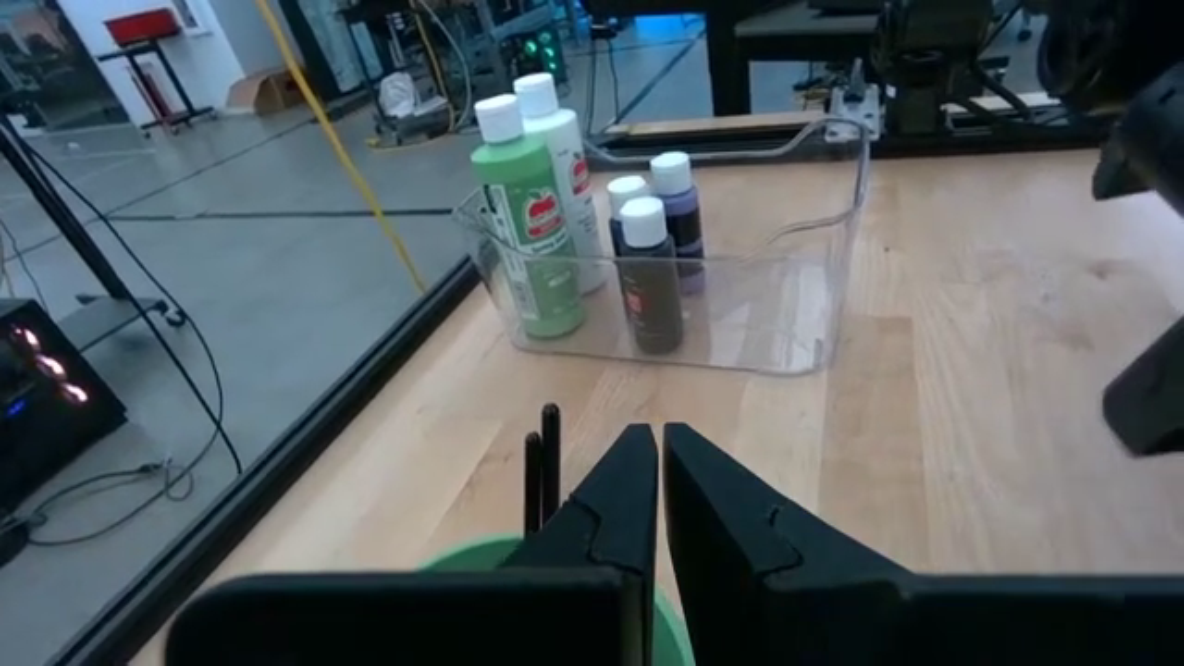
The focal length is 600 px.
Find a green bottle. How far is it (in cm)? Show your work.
Location: (511, 160)
Opposite edges: (493, 99), (562, 333)
Apparent span = √((562 - 493)² + (333 - 99)²) = 244 px
True span ≈ 15.4 cm
Depth = focal length × true span / apparent span = 600 × 15.4 / 244 = 37.9 cm
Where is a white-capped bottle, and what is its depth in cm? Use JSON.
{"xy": [548, 121], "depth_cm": 40.0}
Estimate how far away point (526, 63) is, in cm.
408.7
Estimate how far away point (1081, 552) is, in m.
0.243
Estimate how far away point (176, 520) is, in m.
1.530
